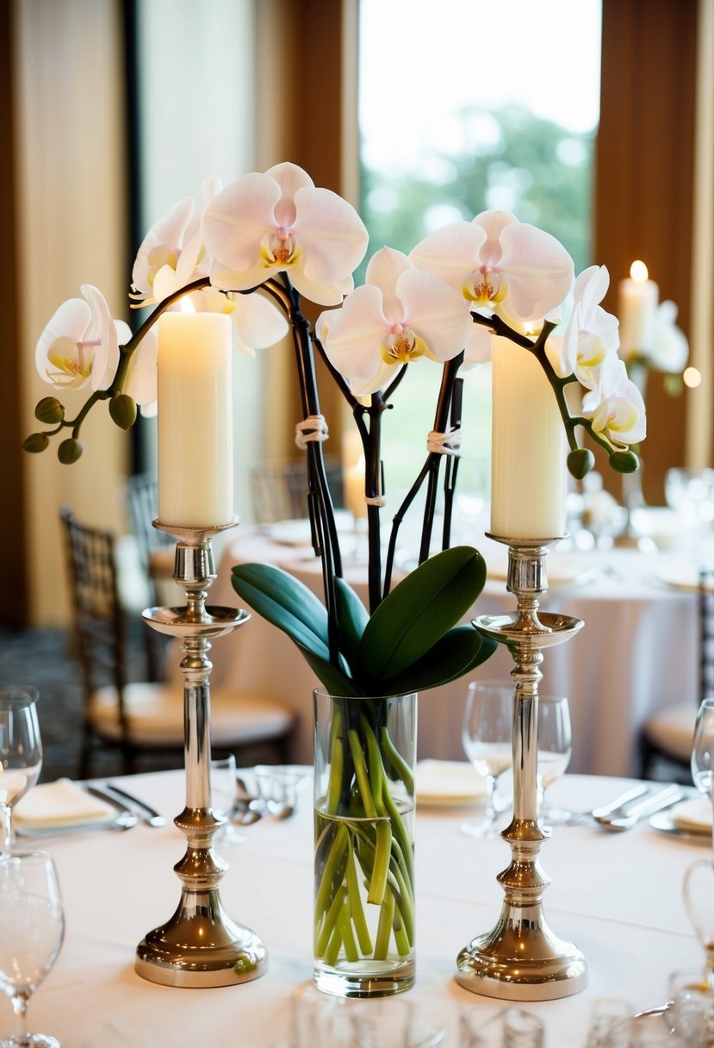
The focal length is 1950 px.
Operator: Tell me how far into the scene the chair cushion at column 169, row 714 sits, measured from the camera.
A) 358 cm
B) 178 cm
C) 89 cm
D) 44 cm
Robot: A) 358 cm
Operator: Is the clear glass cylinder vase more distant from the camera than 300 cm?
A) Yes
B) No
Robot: B) No
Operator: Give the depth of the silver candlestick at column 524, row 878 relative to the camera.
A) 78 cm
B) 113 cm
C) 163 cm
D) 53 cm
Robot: C) 163 cm
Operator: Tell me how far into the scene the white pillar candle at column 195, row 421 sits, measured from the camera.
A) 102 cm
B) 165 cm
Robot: B) 165 cm
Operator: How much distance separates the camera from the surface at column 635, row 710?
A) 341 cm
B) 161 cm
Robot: A) 341 cm
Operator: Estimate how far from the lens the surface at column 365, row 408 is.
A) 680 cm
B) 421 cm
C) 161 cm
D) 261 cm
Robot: C) 161 cm
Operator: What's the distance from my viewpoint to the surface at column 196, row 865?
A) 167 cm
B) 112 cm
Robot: A) 167 cm
